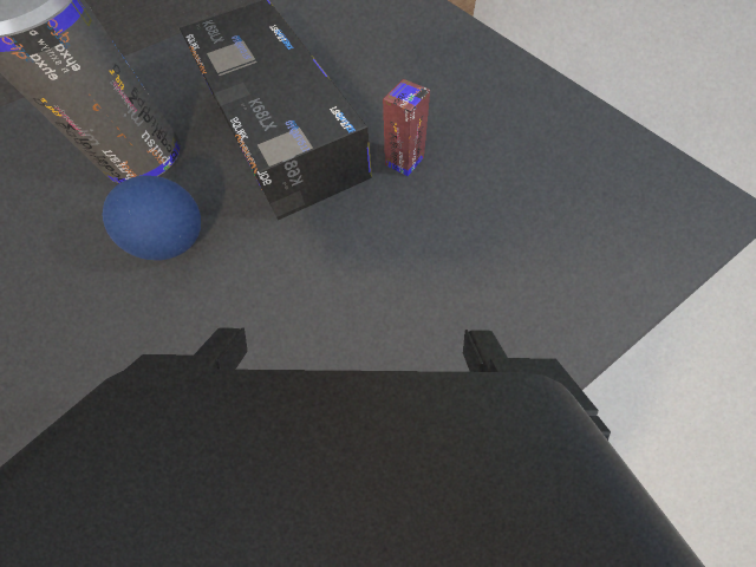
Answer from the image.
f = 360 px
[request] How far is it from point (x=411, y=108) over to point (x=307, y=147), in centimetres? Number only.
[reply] 7.3
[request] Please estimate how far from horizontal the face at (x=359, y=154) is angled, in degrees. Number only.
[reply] 90
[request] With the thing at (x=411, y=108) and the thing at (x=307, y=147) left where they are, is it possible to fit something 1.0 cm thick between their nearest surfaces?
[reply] yep
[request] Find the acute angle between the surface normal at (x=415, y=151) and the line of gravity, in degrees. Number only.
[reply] 90
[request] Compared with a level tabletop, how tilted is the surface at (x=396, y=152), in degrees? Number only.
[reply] 90
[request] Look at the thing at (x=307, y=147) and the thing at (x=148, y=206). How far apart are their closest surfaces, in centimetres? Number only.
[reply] 4.5
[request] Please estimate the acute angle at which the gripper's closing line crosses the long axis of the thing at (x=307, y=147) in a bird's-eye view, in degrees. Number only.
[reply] 61
